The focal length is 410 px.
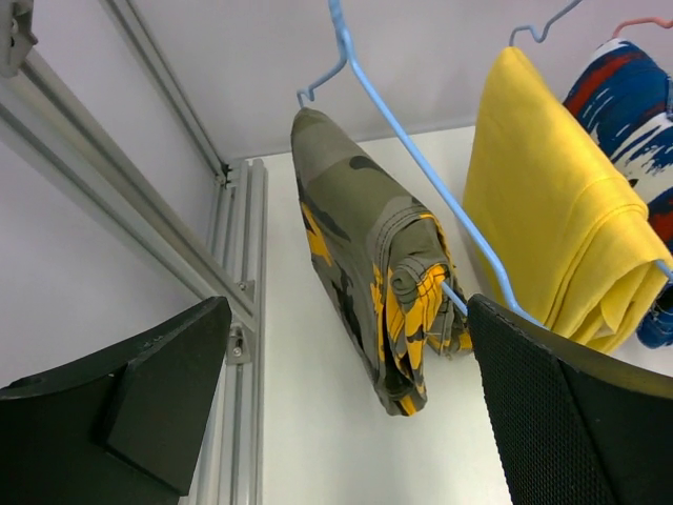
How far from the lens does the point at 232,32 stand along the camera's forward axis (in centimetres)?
59.7

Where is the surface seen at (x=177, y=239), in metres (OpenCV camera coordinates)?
(-0.155, -0.013, 0.386)

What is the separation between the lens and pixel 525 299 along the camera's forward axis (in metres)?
0.396

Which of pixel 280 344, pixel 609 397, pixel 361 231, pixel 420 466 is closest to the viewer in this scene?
pixel 609 397

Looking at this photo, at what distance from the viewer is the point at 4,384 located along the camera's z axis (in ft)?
1.031

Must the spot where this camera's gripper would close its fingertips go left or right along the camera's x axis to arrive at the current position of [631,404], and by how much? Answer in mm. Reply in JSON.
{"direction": "right", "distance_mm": 43}

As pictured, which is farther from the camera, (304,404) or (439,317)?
(304,404)

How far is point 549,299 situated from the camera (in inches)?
13.34

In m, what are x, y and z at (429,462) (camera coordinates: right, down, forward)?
(0.102, 0.244, 0.476)

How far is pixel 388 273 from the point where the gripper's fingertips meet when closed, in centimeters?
14.2

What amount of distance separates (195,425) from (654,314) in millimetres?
443

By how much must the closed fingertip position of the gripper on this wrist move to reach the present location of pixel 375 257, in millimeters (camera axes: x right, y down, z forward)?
(24, -16, 157)

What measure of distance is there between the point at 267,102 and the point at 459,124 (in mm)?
345

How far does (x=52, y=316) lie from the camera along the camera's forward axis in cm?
36.6

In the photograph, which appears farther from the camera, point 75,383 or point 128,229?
point 128,229

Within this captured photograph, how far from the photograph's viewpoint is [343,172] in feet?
1.127

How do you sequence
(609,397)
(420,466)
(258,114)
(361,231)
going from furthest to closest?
(258,114)
(420,466)
(361,231)
(609,397)

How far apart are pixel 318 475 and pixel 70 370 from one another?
1.548 feet

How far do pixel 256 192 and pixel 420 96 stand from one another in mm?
328

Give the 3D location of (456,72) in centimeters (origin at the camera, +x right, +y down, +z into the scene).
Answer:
(18.9, -29.8, 67.2)

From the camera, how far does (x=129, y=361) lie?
3.47 inches

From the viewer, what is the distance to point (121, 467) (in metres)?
0.082

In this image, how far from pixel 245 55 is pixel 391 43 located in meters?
0.225

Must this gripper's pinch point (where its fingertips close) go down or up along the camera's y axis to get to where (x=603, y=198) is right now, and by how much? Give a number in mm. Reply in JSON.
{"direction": "up", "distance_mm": 55}

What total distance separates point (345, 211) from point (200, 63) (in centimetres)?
45.4

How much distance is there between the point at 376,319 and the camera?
1.113 ft
